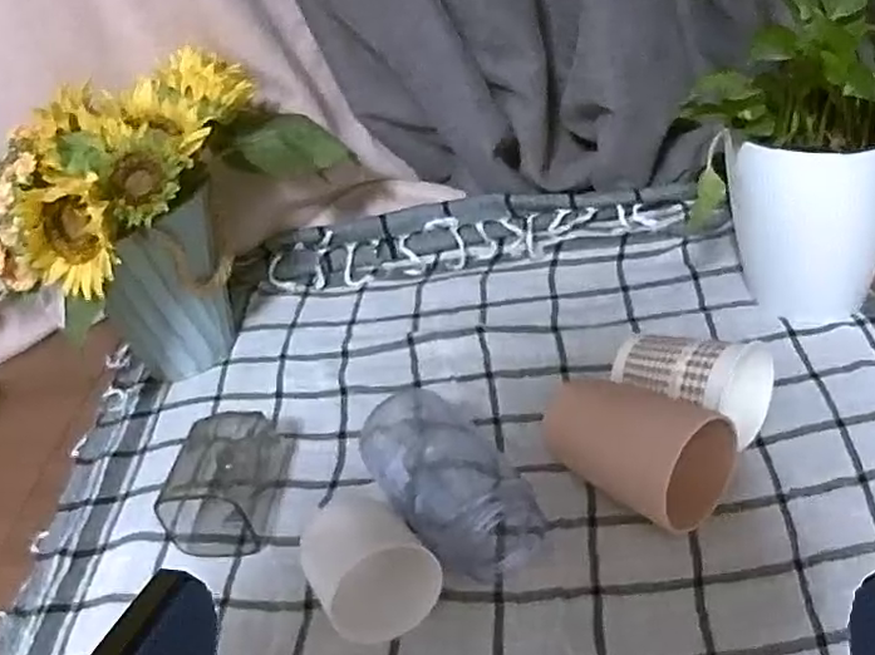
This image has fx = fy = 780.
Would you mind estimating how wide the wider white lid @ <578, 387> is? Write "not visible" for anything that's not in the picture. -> not visible
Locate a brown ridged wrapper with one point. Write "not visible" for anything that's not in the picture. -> not visible
